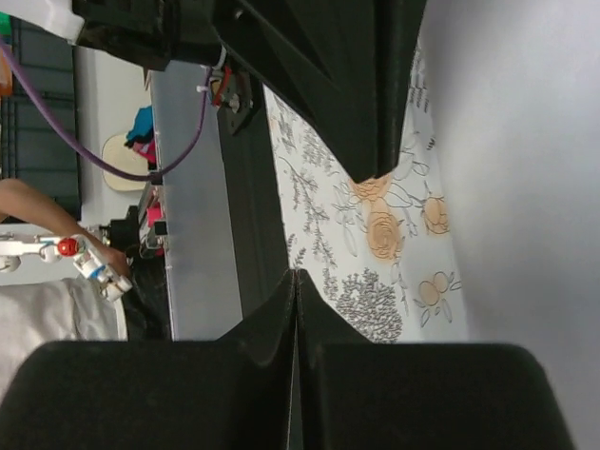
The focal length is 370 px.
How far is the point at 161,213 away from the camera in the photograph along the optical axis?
829 millimetres

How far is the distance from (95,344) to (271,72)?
0.123 metres

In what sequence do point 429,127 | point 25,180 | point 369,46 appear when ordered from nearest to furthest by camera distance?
point 369,46 < point 429,127 < point 25,180

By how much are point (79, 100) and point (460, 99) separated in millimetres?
2449

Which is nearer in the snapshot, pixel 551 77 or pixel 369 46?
pixel 369 46

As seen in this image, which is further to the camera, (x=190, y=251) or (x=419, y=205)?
(x=190, y=251)

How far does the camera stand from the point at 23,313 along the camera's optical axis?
0.895 m

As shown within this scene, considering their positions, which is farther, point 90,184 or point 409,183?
point 90,184

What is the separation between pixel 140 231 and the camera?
3.180 ft

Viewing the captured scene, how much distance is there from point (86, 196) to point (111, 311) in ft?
4.326

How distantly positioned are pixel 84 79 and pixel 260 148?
2296 millimetres

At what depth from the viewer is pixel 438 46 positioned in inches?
6.85

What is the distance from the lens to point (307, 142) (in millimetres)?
278

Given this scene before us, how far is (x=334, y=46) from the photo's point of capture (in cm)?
11.2

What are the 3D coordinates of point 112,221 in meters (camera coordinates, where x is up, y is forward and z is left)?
(0.010, 1.002, 0.506)

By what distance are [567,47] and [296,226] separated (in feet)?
0.670

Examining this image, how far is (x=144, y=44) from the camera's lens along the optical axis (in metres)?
0.331

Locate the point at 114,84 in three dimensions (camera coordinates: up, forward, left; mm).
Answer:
(838, 2213, 1104)

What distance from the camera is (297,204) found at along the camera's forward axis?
29.5cm

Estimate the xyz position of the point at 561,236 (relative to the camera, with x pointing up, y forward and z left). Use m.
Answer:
(-0.004, 0.132, -0.093)

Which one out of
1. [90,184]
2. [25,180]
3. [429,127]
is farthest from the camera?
[90,184]

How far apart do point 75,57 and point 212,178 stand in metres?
2.227

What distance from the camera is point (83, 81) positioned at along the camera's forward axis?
214.0cm
